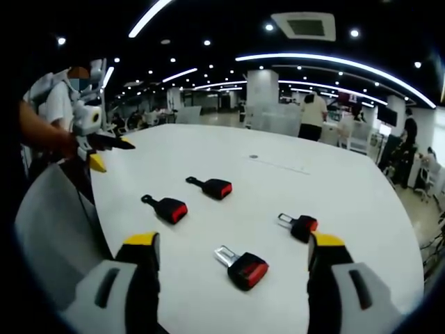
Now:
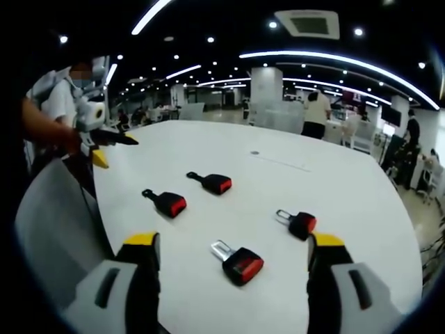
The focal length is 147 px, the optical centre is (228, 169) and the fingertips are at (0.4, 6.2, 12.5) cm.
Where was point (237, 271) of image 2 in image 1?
[242, 276]
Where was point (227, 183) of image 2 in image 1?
[227, 187]
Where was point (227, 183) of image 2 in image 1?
[228, 187]
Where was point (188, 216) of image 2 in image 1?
[189, 222]
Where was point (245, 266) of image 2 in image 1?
[250, 271]
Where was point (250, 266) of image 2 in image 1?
[256, 270]
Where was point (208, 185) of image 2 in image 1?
[209, 190]
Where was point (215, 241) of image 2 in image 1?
[218, 246]
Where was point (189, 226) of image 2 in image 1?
[191, 232]
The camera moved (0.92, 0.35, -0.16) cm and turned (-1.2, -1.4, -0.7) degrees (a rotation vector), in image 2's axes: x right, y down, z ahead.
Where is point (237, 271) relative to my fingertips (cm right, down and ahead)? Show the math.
Match in image 1: (242, 276)
Lens distortion: too large to triangulate
Depth by eye ≈ 16.6 cm
Right of the camera ≈ 1.3 cm
Down from the camera ≈ 14.0 cm
From the fingertips = (right, down, depth) - fingertips = (1.3, 14.0, 16.6) - (0.4, 6.2, 12.5) = (0.9, 7.8, 4.1) cm
Would the fingertips close on that exact spot? no
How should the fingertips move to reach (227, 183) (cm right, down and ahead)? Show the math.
Match in image 1: (227, 187)
Lens distortion: small
Corrected for the turn = (227, 187) rotated by (1.2, 1.4, 0.7) degrees = (230, 184)
Shift in x = 230 - 227 = 3 px, too small to triangulate
Depth by eye ≈ 37.3 cm
Right of the camera ≈ -0.3 cm
Down from the camera ≈ 3.4 cm
From the fingertips = (right, down, depth) - fingertips = (-0.3, 3.4, 37.3) - (0.4, 6.2, 12.5) = (-0.7, -2.8, 24.8) cm
Would the fingertips close on that exact spot? no
